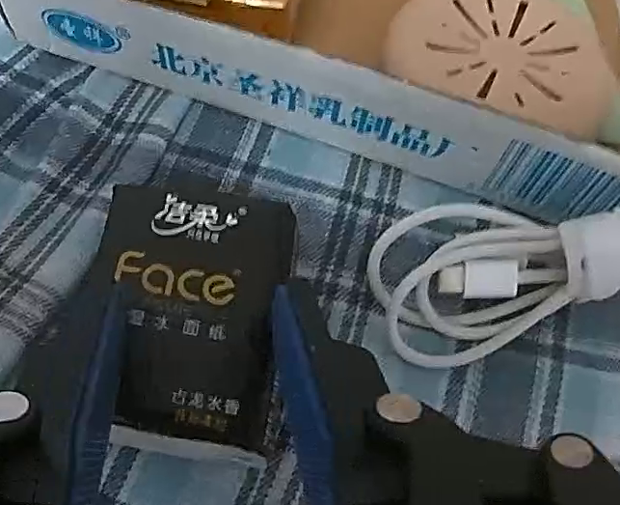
[request] Pixel (395, 403) is how far from the camera (cm)? No need to be exact.
[reply] ~9 cm
[request] I'm checking: pixel (144, 347) further than 20 cm from the camera? True or false?
[reply] false
[request] Does pixel (461, 379) or pixel (357, 371) sit farther from the camera?
[reply] pixel (461, 379)
[request] What's the distance from my viewpoint to pixel (289, 271) (cm)? No need to be exact.
[reply] ~14 cm
[request] Please tell me the depth of pixel (307, 377) as seen from the camera. In cm, please. No need to be exact.
[reply] ~10 cm
[request] Taking depth into account, what's the distance between pixel (289, 271) and pixel (357, 371) (cm)? No need to be exact.
[reply] ~5 cm
[request] What distance is there between pixel (144, 347) and pixel (461, 379) (cm)? No need to be exact.
[reply] ~8 cm
[request] depth of pixel (48, 146)
In cm, please. No need to be exact.
[reply] ~17 cm
